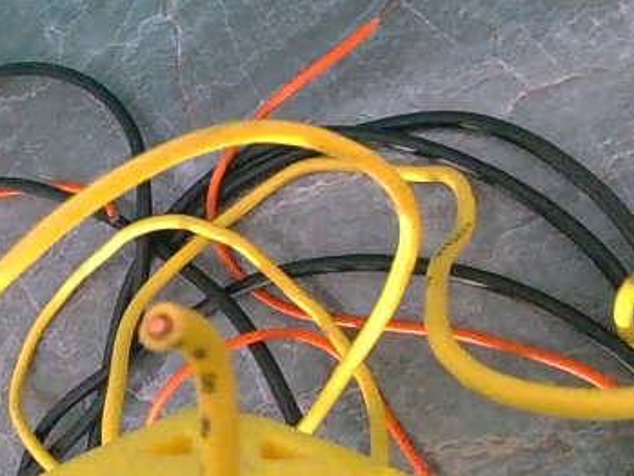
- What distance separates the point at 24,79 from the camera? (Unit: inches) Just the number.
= 6.7
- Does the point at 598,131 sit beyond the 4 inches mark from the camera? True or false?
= True.
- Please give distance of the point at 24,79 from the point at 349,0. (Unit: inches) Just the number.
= 3.4
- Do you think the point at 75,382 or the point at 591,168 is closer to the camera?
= point at 591,168
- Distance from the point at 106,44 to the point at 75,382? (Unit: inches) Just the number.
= 3.2
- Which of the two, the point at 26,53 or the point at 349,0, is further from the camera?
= point at 26,53
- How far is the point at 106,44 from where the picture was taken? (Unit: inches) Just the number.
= 6.4
